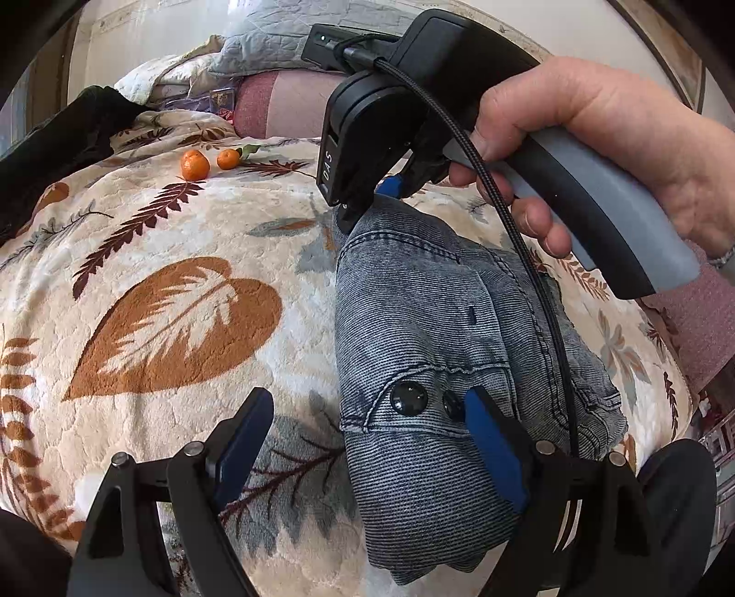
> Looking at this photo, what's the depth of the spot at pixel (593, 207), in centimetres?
Measured from the camera, the spot at pixel (593, 207) is 6.9 cm away.
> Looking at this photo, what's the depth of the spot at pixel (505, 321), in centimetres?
Measured from the camera, the spot at pixel (505, 321) is 14.6 cm away.
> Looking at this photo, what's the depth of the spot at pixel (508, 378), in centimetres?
Measured from the camera, the spot at pixel (508, 378) is 12.4 cm away.
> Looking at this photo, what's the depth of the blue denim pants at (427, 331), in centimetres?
Measured from the camera, the blue denim pants at (427, 331) is 12.3 cm away.
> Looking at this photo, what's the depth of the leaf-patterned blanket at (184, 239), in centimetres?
Measured from the camera, the leaf-patterned blanket at (184, 239) is 20.3 cm away.
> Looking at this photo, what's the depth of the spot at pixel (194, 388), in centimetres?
Measured from the camera, the spot at pixel (194, 388) is 12.2 cm away.
